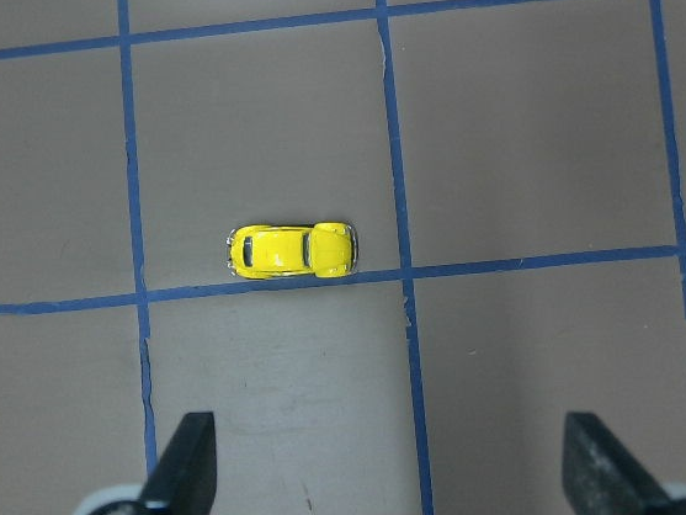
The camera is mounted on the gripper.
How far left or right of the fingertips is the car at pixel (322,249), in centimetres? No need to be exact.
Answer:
left 3
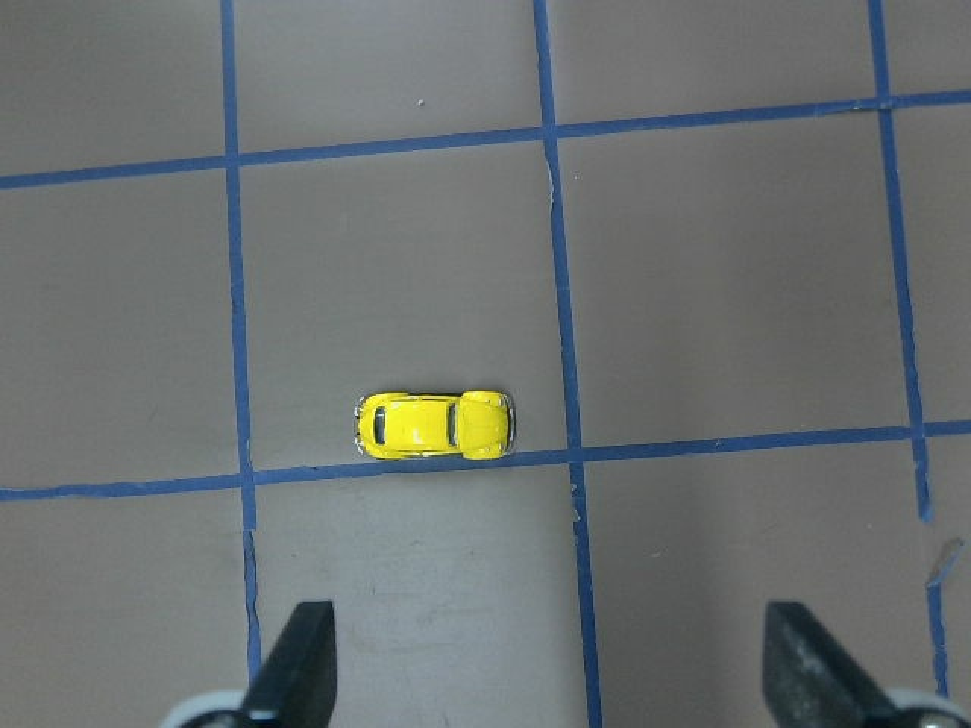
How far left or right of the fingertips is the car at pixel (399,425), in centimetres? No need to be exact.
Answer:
left 8
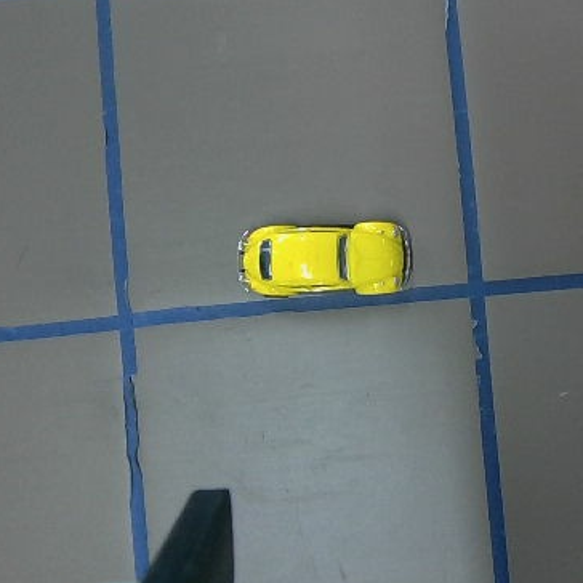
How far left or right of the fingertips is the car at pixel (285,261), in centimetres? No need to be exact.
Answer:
left 8
